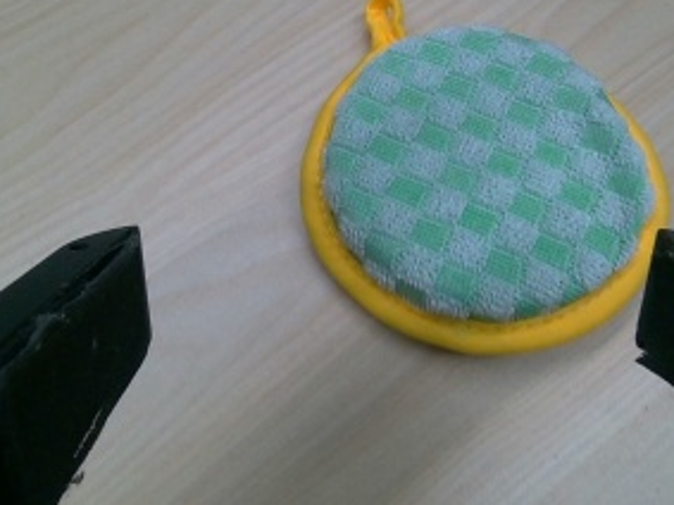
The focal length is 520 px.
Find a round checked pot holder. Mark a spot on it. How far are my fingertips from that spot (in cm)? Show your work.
Where the fingertips would meet: at (389, 253), depth ≈ 11.4 cm
Round checked pot holder: at (484, 186), depth ≈ 16.6 cm
Forward = object depth − fingertip depth = 16.6 − 11.4 = 5.2 cm
Right of the fingertips ≈ 3.5 cm
Down from the fingertips ≈ -1.8 cm
Distance = √(forward² + right² + down²) = √(5.2² + 3.5² + (-1.8)²) = 6.5 cm
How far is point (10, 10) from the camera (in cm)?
23.2
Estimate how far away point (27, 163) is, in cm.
20.3
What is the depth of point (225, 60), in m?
0.22
